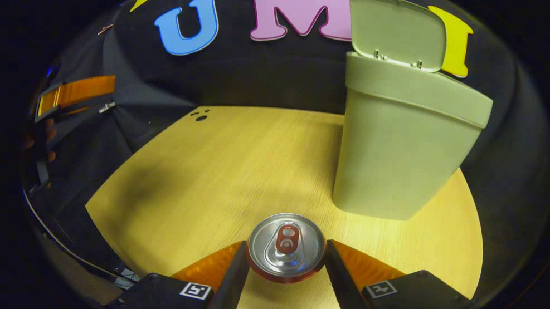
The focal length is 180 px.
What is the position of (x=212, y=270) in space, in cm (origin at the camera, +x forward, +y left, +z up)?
(8.5, 4.2, -8.2)

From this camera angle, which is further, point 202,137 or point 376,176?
point 202,137

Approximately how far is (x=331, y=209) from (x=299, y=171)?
123mm

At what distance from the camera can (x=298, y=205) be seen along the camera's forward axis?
317 millimetres

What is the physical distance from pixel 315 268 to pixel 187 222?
29.3 cm

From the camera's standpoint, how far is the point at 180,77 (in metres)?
0.625

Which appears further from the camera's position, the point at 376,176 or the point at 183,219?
the point at 183,219

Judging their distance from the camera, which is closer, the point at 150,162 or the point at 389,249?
the point at 389,249

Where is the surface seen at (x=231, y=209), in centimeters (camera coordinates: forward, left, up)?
(32.3, 8.5, -11.9)

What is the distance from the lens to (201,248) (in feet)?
0.833

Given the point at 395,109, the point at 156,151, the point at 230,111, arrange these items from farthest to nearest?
the point at 230,111, the point at 156,151, the point at 395,109

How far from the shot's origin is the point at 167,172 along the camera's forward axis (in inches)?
17.13

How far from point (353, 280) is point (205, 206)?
32.7 cm

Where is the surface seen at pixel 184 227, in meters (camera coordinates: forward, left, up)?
(0.289, 0.181, -0.157)

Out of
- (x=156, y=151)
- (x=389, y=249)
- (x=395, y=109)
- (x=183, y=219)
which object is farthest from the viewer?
(x=156, y=151)

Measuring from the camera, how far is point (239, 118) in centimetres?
64.4

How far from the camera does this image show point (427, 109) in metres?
0.133

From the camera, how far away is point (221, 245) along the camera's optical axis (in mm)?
258

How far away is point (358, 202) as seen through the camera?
272 millimetres

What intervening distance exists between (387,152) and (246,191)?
27.6cm

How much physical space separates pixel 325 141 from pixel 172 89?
745mm

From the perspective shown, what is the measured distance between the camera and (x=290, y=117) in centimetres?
61.7

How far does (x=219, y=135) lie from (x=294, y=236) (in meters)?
0.513
